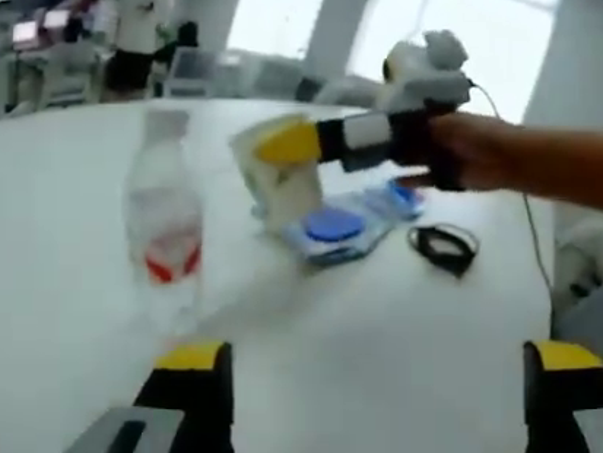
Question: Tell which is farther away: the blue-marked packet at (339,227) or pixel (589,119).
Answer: pixel (589,119)

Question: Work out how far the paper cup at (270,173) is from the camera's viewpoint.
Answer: 23 cm

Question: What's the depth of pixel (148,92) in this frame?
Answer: 257 cm

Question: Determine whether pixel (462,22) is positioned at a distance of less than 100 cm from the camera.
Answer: no

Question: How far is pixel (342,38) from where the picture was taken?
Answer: 281 cm

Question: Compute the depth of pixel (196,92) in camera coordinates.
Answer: 259 cm

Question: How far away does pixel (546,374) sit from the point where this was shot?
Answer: 6 cm

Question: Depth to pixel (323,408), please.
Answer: 20 cm

